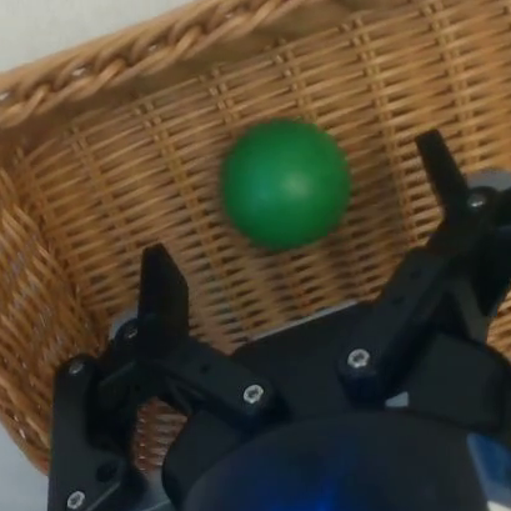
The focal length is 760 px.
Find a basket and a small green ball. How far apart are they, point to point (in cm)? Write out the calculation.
Basket: pixel (18, 190), depth ≈ 28.9 cm
Small green ball: pixel (285, 183), depth ≈ 25.1 cm
Offset across the image ≈ 9.7 cm
Depth offset = 28.9 − 25.1 = 3.8 cm
Distance = √(offset across the image² + depth offset²) = √(9.7² + 3.8²) = 10.4 cm
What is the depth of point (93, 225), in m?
0.295
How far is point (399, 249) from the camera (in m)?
0.295
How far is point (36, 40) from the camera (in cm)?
27.4
